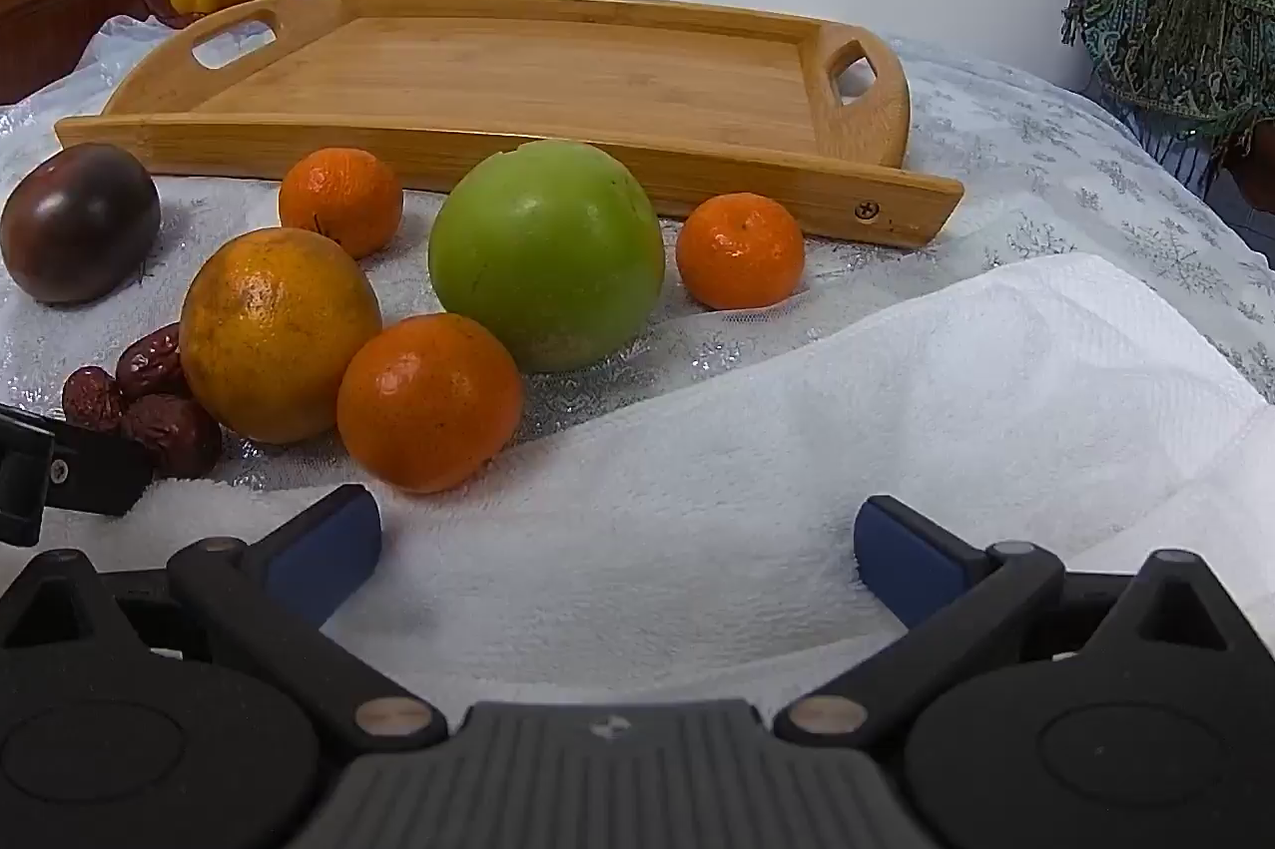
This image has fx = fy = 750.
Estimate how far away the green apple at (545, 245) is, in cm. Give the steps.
Real span ≈ 5.6 cm
Edge pixels: (461, 180), (644, 322)
Span in the image = √((644 − 461)² + (322 − 180)²) = 232 px
Depth = focal length × real span ÷ span in the image = 750 × 5.6 ÷ 232 = 18.1 cm
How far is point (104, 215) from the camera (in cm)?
20.4
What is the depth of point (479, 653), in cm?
12.6
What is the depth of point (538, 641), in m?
0.128
